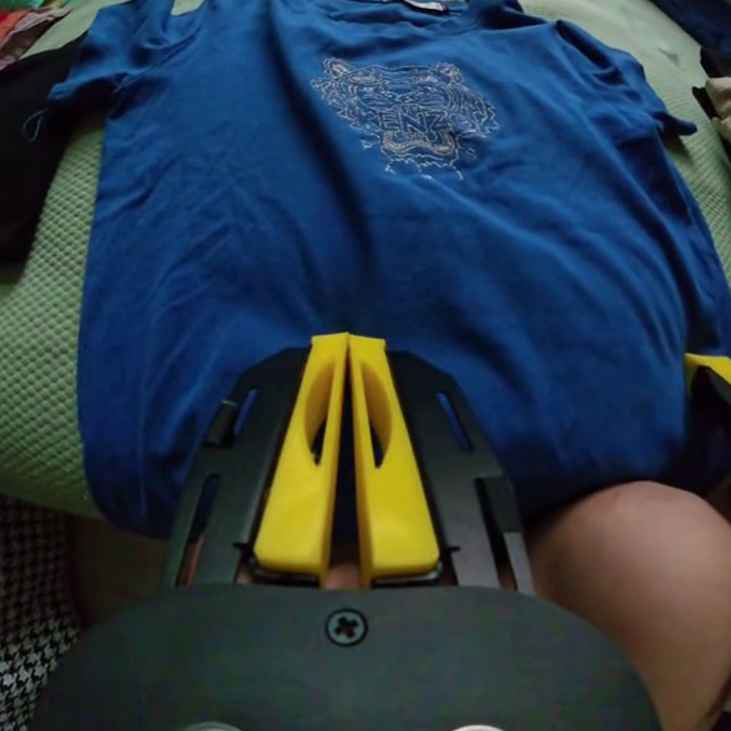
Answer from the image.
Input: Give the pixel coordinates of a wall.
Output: wall not found
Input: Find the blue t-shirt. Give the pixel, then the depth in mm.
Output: column 373, row 253, 172 mm
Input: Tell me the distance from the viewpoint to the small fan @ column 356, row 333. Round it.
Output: not in the image
